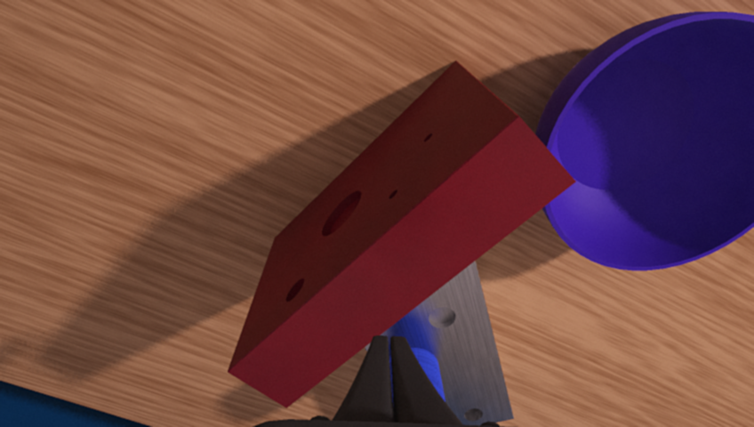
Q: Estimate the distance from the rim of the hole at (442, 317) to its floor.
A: 0.5cm.
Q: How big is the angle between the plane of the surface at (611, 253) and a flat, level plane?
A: 85°.
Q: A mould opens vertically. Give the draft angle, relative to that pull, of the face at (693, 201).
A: 31°.
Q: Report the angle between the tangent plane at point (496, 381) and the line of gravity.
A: 90°.
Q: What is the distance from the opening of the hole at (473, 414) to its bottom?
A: 0.7cm.
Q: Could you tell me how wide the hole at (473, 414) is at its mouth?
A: 1.4cm.
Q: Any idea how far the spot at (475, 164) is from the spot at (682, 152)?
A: 20.5cm.
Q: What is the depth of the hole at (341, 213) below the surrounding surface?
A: 0.5cm.
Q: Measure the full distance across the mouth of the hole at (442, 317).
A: 1.8cm.
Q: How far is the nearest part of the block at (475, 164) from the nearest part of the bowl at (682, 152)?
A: 1.5cm.
